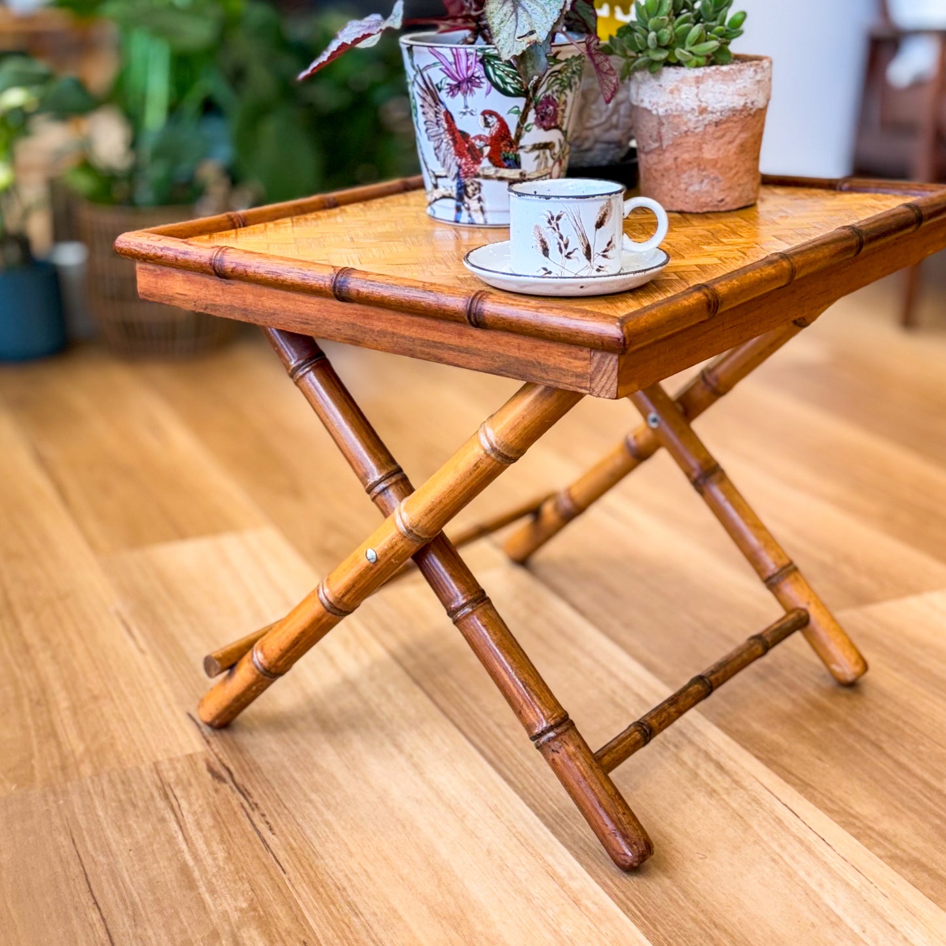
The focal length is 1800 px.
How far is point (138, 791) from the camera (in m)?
1.583
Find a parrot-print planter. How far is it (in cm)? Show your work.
Pixel: (486, 124)
Edges: (482, 44), (490, 226)
Apparent span = √((490 - 482)² + (226 - 44)²) = 182 px
Physical span ≈ 15.6 cm
Depth = focal length · physical span / apparent span = 1800 · 15.6 / 182 = 154.3 cm
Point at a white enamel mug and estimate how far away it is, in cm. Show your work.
Pixel: (575, 227)
Edges: (511, 229), (668, 225)
Apparent span = √((668 - 511)² + (229 - 225)²) = 157 px
Physical span ≈ 11.7 cm
Depth = focal length · physical span / apparent span = 1800 · 11.7 / 157 = 134.1 cm
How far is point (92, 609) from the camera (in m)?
1.898
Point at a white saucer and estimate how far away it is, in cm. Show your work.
Pixel: (562, 286)
Edges: (463, 265), (662, 269)
Apparent span = √((662 - 463)² + (269 - 265)²) = 199 px
Physical span ≈ 14.9 cm
Depth = focal length · physical span / apparent span = 1800 · 14.9 / 199 = 134.8 cm
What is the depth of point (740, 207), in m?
1.604
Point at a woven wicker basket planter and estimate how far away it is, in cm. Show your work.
Pixel: (123, 289)
Edges: (83, 201), (180, 356)
Apparent span = √((180 - 83)² + (356 - 201)²) = 183 px
Physical span ≈ 27.9 cm
Depth = focal length · physical span / apparent span = 1800 · 27.9 / 183 = 274.4 cm
